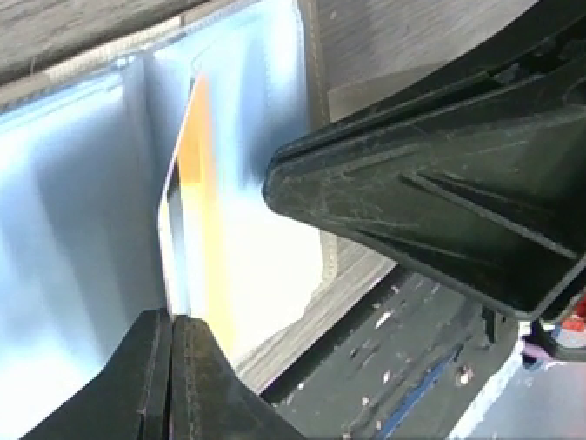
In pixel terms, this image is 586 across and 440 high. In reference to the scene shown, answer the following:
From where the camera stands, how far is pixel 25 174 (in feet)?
0.489

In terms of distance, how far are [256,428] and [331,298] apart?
182 mm

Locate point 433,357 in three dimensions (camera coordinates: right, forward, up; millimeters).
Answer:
(63, 354, -63)

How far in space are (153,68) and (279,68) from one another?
0.049 m

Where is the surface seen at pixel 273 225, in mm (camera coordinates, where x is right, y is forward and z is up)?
(-6, 223, -2)

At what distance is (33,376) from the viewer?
0.524 ft

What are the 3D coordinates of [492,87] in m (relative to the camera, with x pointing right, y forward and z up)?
(0.051, 0.206, 0.034)

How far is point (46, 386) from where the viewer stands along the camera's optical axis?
0.536ft

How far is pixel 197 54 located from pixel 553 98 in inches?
3.30

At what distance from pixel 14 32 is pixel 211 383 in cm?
8.5

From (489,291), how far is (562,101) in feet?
0.183

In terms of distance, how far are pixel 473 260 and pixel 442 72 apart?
52 millimetres

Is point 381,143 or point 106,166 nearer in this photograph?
point 106,166

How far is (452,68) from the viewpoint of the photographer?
21.0 cm

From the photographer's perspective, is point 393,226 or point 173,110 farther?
point 393,226

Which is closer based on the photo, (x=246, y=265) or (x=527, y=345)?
(x=246, y=265)

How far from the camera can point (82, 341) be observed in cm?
17.0

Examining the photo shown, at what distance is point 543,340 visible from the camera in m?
0.484

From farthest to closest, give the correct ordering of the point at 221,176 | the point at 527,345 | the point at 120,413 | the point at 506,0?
the point at 527,345 > the point at 506,0 > the point at 221,176 > the point at 120,413

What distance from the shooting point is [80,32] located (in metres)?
0.159

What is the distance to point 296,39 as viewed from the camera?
21.9 centimetres

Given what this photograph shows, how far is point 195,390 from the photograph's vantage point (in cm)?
10.1

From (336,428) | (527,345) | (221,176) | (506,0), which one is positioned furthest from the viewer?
(527,345)
